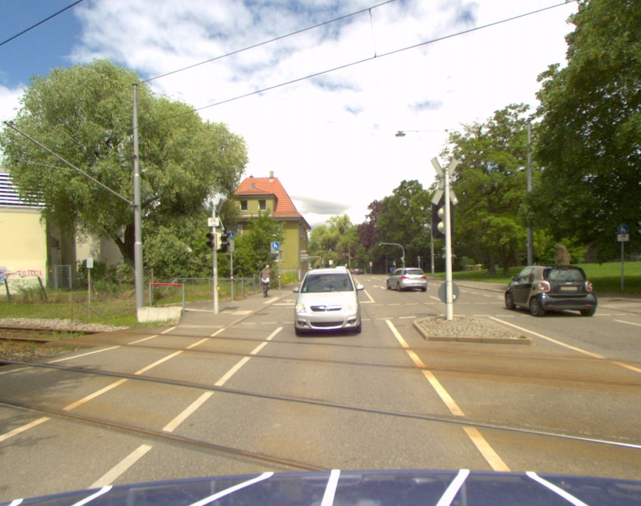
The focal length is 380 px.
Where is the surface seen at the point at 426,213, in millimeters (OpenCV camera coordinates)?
(22215, -7910, 78981)

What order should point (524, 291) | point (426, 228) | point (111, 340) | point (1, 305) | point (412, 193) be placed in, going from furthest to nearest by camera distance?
1. point (412, 193)
2. point (426, 228)
3. point (1, 305)
4. point (524, 291)
5. point (111, 340)

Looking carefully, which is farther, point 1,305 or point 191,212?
point 191,212

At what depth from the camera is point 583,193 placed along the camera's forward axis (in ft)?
52.9

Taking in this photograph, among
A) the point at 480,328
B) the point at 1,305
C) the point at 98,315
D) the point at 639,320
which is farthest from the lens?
the point at 1,305

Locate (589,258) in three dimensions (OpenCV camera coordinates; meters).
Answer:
(31.32, 0.72, 42.88)

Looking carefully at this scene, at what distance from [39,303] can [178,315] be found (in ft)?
41.8

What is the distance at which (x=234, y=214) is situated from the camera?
36.4 m

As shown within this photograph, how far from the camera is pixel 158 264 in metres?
28.6

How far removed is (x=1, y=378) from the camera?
22.5 feet

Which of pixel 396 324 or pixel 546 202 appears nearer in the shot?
pixel 396 324

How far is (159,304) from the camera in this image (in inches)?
714

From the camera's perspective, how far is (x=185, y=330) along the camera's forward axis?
11.6 meters

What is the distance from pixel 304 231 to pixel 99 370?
122 feet

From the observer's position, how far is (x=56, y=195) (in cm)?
2611

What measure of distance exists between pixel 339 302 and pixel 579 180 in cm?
1416

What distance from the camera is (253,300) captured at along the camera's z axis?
1940 cm

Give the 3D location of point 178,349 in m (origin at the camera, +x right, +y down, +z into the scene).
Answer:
(-3.26, 2.25, 8.82)

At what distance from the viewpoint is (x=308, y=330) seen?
8806mm

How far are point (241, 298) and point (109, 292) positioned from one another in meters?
6.86

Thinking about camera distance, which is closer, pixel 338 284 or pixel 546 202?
pixel 338 284

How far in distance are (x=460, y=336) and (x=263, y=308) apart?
9.78 metres

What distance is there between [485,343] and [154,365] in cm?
637
